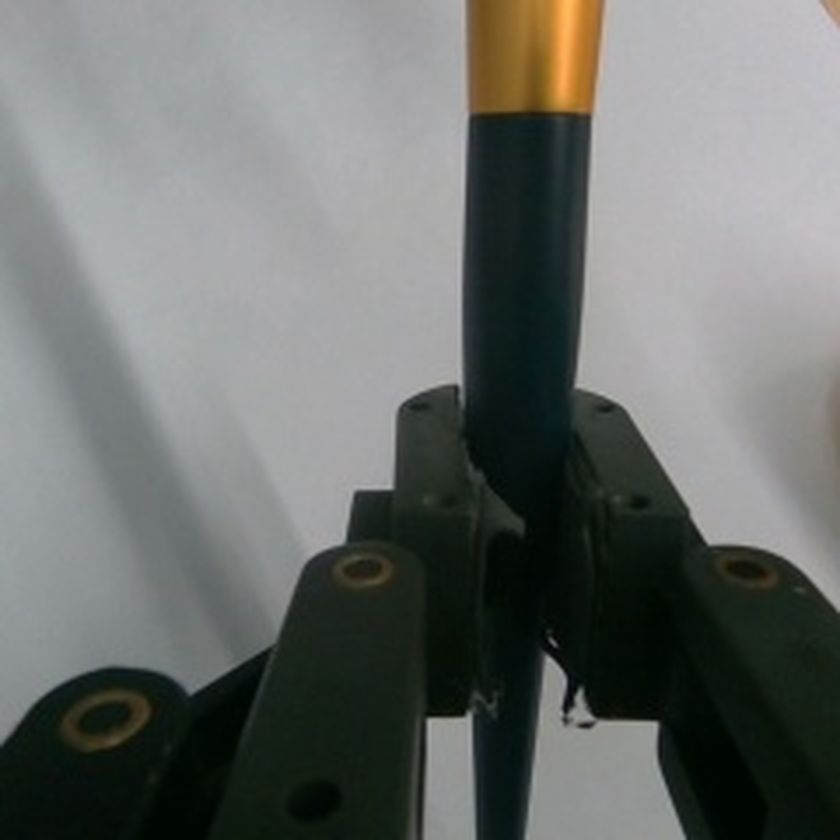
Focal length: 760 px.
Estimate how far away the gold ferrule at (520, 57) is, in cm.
7.2
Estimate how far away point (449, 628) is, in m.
0.08
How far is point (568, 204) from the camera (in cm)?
7.6
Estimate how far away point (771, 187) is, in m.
0.28
